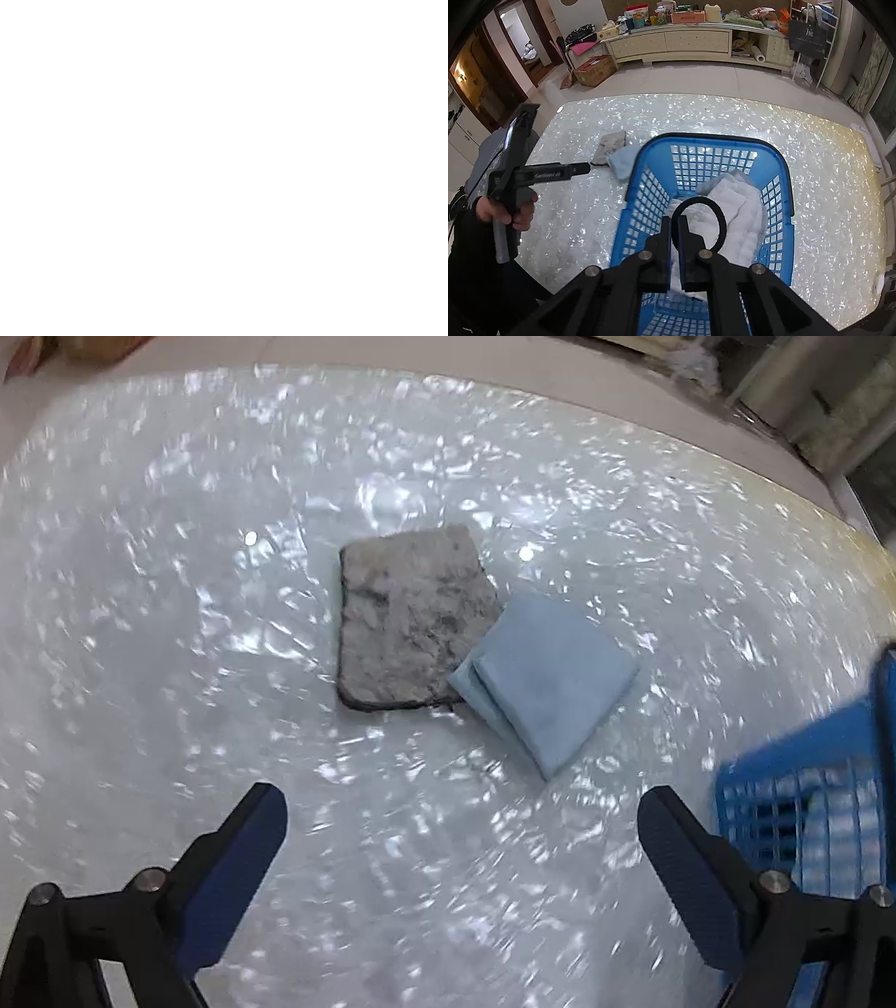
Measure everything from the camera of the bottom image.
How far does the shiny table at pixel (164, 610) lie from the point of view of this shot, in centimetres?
Roughly 18.5 cm from the viewpoint.
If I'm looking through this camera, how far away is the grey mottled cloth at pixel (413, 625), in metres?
Close to 0.203 m.
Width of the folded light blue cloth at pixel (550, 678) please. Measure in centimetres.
Probably around 7.3 cm.
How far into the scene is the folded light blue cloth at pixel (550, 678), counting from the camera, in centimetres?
21.0 cm from the camera.
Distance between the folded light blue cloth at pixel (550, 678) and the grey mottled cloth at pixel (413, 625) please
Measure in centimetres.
7.0 cm or so.
